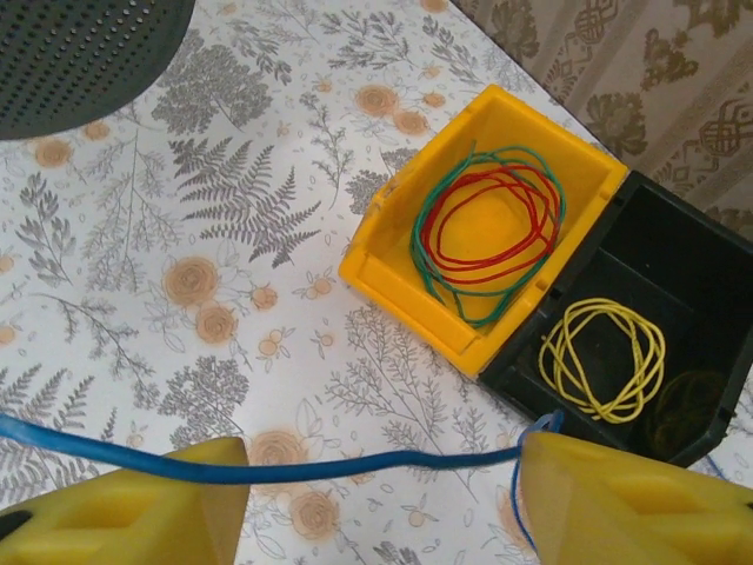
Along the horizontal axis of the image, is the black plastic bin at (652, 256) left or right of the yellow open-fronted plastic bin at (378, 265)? Right.
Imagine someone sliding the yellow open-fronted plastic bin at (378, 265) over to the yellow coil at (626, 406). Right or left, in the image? Right.
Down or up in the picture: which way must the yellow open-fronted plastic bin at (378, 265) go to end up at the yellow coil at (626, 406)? Down.
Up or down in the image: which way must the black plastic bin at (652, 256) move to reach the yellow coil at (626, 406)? Down.
